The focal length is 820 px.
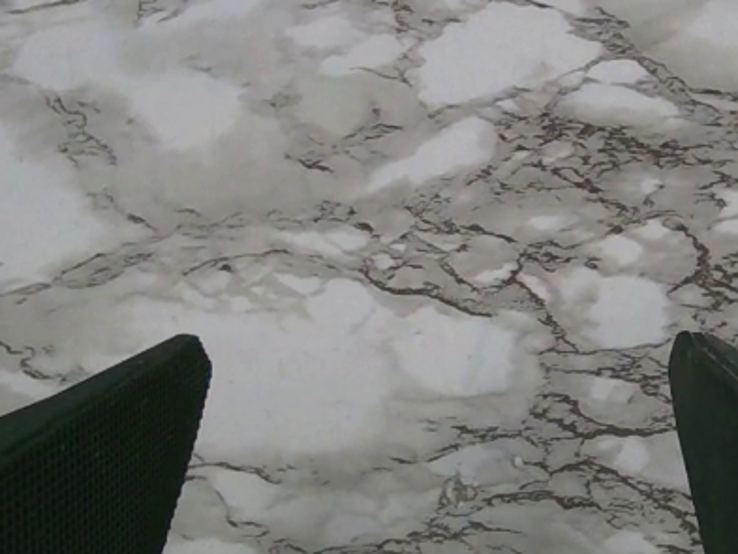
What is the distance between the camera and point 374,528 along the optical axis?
192 millimetres

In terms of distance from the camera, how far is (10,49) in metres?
0.302

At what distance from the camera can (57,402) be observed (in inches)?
4.50

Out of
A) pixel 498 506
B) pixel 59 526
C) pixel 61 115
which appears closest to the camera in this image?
pixel 59 526

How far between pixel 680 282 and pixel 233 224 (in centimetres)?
12.7

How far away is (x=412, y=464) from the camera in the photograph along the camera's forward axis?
19.7 cm

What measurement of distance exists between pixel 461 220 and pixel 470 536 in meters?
0.086

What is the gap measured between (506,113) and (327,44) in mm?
68

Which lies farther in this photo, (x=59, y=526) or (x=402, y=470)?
(x=402, y=470)

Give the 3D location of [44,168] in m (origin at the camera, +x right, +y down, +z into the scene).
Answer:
(-0.101, -0.035, 0.270)

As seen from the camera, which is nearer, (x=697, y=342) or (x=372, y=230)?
(x=697, y=342)

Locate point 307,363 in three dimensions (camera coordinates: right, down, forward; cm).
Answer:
(-1.5, 2.2, 21.6)

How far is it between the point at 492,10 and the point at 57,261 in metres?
0.156

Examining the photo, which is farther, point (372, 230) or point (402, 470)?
point (372, 230)

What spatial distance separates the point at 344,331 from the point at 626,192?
86 mm

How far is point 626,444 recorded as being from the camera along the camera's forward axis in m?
0.187

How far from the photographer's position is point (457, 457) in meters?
0.195

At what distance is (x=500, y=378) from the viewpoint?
7.97 inches

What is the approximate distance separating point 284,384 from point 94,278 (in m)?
0.069

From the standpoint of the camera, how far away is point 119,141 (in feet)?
0.883

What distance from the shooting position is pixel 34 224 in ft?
0.853

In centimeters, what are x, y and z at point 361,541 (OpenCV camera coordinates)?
(-0.1, 6.1, 19.1)

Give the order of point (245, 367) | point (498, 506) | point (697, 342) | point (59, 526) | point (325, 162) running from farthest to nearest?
point (325, 162) → point (245, 367) → point (498, 506) → point (697, 342) → point (59, 526)
